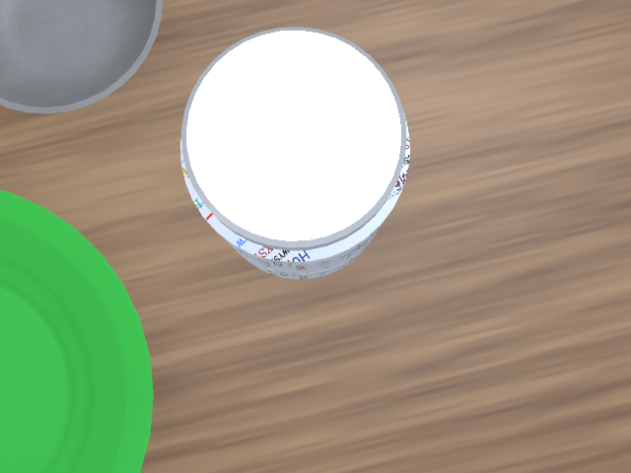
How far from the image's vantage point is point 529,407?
38.8 centimetres

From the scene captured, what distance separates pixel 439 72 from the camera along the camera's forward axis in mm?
406

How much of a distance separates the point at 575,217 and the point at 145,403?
0.725 ft

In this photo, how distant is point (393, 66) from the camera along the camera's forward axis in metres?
0.406

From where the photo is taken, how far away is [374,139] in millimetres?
267

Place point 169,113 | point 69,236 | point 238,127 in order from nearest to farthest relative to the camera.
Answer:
point 238,127
point 69,236
point 169,113

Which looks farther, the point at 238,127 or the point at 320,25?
the point at 320,25

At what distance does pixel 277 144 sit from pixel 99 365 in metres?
0.168

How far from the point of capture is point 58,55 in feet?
1.319

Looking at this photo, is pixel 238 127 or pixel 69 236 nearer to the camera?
pixel 238 127

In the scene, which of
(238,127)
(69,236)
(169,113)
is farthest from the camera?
(169,113)

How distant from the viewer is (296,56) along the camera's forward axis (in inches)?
10.61

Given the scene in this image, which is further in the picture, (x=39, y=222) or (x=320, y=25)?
(x=320, y=25)

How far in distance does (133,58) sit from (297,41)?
0.142 m

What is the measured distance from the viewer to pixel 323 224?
264 millimetres

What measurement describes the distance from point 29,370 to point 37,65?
0.483ft

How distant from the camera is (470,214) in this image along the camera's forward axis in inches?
15.67

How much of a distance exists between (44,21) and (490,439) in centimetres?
29.5

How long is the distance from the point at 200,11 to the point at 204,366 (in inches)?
6.88

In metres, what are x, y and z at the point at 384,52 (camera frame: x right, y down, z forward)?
(0.034, -0.091, 0.407)

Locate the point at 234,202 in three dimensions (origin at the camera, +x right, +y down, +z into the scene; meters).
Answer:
(-0.026, -0.011, 0.264)

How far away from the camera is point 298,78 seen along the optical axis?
269 millimetres

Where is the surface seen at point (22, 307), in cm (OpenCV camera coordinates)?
(-13.9, 3.4, 38.9)
